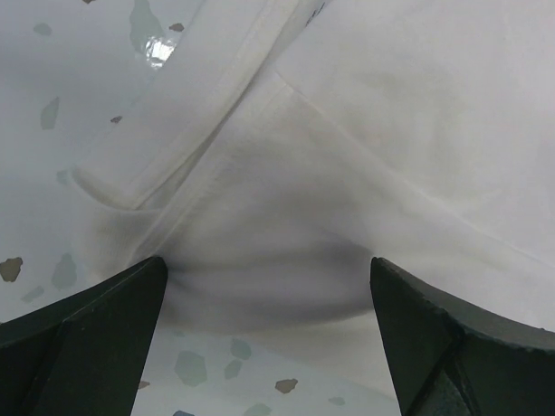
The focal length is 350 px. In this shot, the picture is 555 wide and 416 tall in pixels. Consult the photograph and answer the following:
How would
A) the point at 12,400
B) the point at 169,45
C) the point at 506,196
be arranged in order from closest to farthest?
the point at 12,400, the point at 169,45, the point at 506,196

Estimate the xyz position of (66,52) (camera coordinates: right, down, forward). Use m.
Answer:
(-0.077, -0.057, 0.130)

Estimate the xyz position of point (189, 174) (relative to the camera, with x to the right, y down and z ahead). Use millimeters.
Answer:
(-35, -13, 142)

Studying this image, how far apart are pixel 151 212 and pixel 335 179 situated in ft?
0.251

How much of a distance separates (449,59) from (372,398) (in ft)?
0.534

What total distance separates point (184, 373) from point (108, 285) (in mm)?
77

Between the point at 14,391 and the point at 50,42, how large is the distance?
0.387 feet

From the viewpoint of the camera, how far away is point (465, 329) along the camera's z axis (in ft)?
0.242

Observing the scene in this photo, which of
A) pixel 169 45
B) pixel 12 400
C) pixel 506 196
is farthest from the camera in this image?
pixel 506 196

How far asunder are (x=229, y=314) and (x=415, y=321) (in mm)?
88

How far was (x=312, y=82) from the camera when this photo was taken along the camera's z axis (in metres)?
0.138

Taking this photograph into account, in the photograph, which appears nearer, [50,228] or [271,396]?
[50,228]

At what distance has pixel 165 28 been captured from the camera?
0.130 m

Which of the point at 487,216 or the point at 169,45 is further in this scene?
the point at 487,216

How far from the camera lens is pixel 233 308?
0.159 m

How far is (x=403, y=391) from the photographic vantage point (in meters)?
0.108

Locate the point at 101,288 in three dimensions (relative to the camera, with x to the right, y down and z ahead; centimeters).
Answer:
(-5.3, 2.4, 10.8)

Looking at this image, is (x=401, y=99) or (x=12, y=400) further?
(x=401, y=99)

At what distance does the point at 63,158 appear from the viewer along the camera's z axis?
139mm

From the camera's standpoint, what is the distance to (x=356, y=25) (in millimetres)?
135

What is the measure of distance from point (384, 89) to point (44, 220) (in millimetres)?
147

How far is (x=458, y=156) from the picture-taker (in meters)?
0.149

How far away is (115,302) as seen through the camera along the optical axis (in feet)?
0.344
